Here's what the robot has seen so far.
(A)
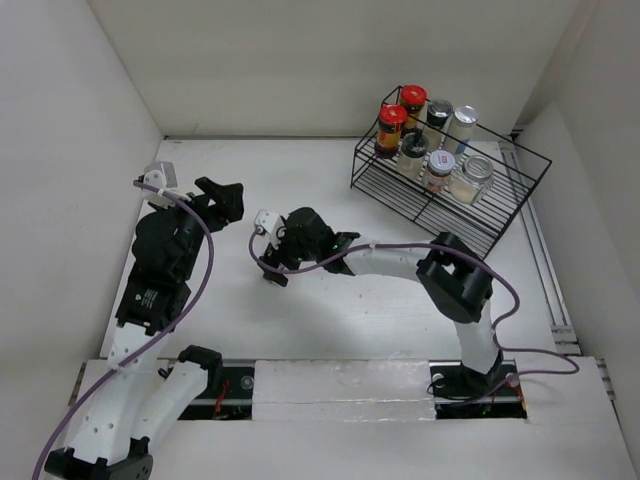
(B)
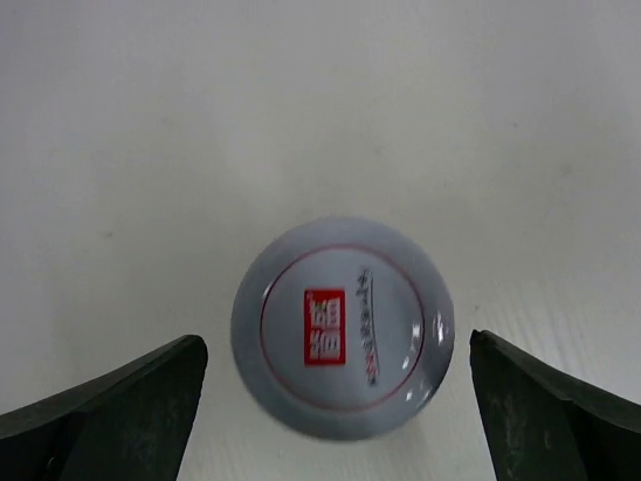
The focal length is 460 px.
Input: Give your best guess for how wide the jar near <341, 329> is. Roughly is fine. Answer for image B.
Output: 6 centimetres
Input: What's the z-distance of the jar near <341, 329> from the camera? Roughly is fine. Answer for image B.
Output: 12 centimetres
